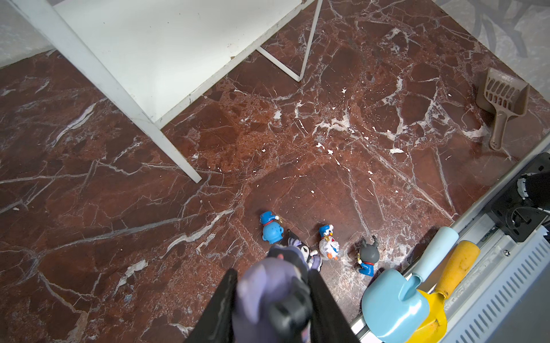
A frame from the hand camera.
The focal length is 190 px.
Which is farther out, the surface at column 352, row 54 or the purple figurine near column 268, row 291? The surface at column 352, row 54
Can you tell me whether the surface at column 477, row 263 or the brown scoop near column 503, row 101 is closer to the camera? The surface at column 477, row 263
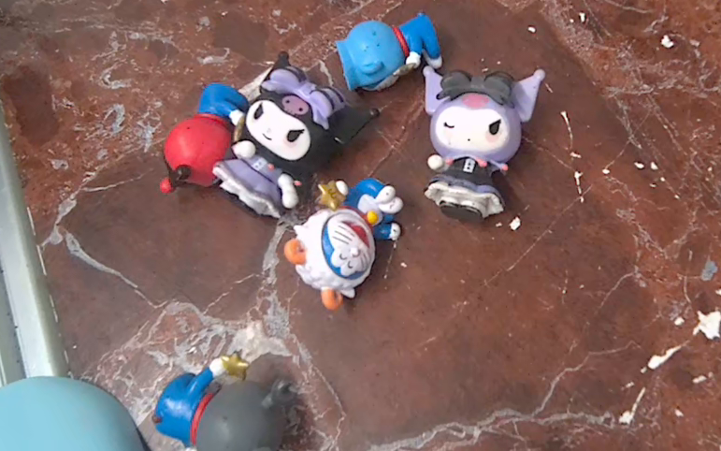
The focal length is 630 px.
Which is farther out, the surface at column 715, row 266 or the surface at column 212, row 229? The surface at column 212, row 229
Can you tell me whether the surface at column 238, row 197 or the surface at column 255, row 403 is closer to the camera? The surface at column 255, row 403
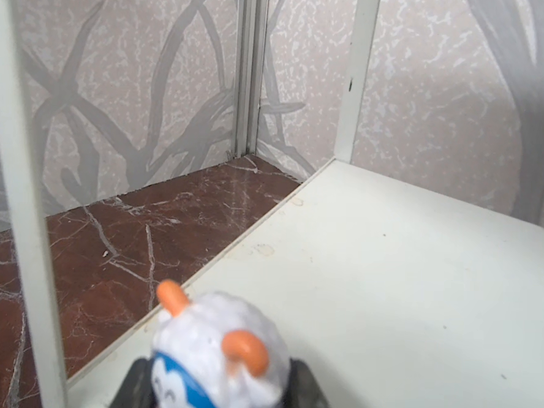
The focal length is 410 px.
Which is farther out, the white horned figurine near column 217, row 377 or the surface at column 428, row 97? The surface at column 428, row 97
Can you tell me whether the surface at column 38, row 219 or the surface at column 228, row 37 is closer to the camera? The surface at column 38, row 219
